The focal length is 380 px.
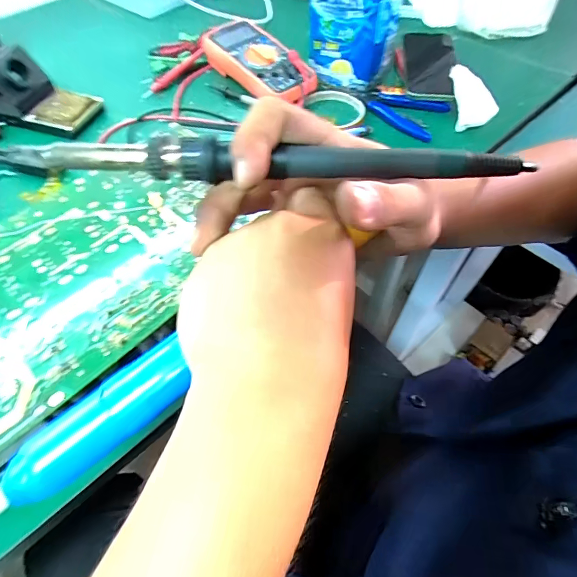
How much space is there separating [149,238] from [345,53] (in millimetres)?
346

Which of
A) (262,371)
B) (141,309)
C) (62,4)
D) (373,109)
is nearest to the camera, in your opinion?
(262,371)

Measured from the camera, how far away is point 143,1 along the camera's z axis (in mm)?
640

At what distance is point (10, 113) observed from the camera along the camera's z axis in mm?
465

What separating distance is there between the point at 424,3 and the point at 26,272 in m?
0.733

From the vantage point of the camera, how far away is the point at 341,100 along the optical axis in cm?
49.7

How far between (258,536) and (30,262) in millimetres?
287

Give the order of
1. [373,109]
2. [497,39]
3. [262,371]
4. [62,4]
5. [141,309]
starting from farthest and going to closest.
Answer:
[62,4] → [497,39] → [373,109] → [141,309] → [262,371]

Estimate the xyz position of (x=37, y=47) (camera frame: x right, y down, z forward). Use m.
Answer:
(-0.522, -0.500, 0.790)

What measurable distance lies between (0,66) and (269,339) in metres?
0.528

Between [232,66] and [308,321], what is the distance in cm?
47.5

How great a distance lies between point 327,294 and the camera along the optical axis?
0.158 metres

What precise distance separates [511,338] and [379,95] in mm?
681

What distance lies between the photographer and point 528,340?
0.911 metres

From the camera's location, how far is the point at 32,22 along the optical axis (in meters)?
0.752

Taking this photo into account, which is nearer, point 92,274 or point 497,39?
point 92,274

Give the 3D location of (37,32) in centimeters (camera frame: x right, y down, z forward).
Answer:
(-50.4, -51.6, 76.4)

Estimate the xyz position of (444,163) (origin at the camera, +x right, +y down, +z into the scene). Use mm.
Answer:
(75, -60, 183)

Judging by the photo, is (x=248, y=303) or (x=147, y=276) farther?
(x=147, y=276)

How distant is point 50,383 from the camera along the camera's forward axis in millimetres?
251

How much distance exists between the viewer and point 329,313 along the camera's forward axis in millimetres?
157

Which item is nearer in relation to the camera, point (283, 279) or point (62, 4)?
point (283, 279)

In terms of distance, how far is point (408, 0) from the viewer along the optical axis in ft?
2.050
